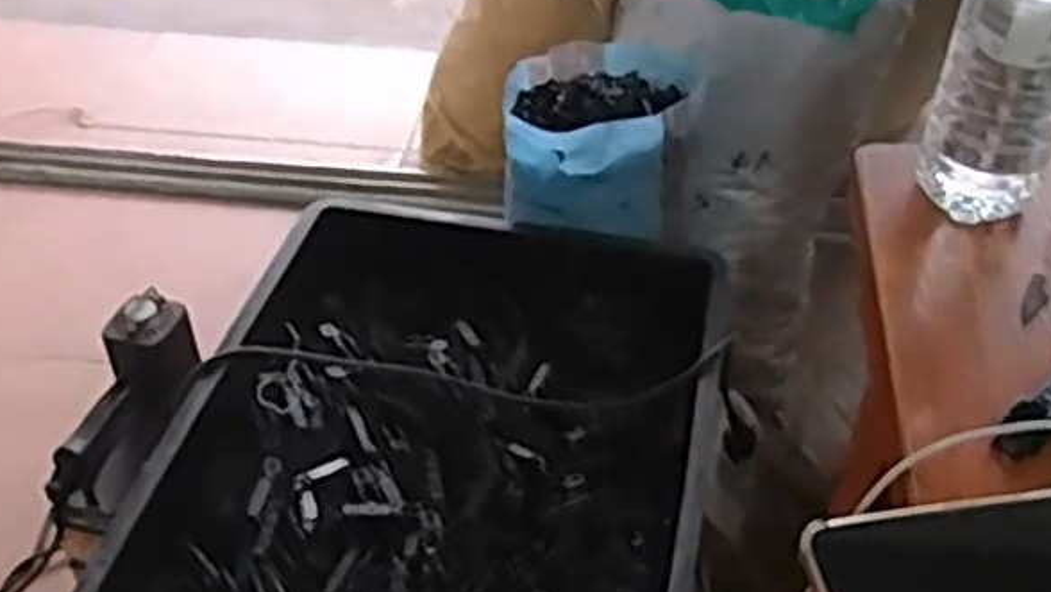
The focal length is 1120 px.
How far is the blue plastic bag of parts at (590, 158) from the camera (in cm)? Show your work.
Endpoints: (609, 42), (608, 236)
Physical span ≈ 19.4 cm
Apparent span = √((609 − 608)² + (236 − 42)²) = 194 px
Distance from the camera = focal length × physical span ÷ apparent span = 1120 × 19.4 ÷ 194 = 112.0 cm
